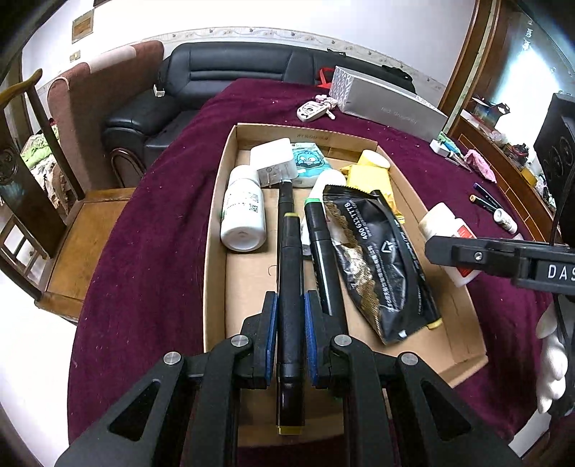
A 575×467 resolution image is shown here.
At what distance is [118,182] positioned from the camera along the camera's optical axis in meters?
1.003

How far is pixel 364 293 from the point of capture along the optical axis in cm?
14.4

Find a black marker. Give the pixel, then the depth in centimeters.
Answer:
(290, 273), 13.0 centimeters

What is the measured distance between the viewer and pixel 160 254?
150 millimetres

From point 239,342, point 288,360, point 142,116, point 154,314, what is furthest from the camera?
point 142,116

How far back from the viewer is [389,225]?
0.154 m

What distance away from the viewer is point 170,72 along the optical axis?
935 millimetres

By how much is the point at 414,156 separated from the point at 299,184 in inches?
12.65

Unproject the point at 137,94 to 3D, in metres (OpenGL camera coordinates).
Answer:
(-0.941, 0.926, -0.894)

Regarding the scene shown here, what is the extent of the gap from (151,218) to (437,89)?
2.188 meters

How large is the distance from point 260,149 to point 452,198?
341mm

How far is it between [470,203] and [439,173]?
91mm

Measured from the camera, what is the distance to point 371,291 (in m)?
0.142

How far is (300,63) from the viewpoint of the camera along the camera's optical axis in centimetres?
102.9

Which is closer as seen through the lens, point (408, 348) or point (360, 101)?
point (408, 348)

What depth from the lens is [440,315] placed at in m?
0.150

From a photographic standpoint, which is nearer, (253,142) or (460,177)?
(253,142)

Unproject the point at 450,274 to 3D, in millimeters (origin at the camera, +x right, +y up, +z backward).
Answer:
(114, -22, -124)
